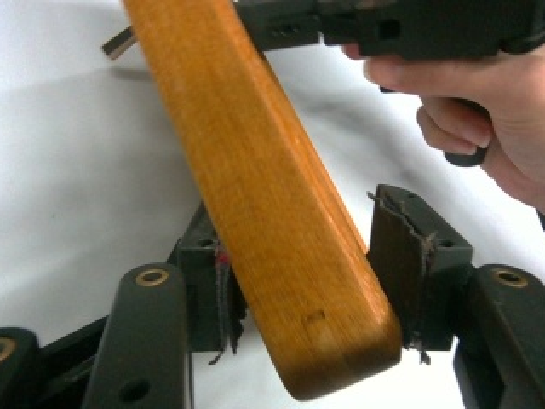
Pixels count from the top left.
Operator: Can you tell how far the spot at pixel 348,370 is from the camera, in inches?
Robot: 3.7 inches.
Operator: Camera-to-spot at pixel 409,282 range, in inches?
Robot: 3.3 inches.
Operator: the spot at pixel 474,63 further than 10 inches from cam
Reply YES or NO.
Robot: NO.
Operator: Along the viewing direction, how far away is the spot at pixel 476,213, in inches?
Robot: 10.6 inches.
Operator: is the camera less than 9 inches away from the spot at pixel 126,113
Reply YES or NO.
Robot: YES.
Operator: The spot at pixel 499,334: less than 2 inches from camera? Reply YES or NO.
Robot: NO.
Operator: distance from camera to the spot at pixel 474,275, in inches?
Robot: 2.9 inches.
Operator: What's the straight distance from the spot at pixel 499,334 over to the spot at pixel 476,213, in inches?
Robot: 9.3 inches.
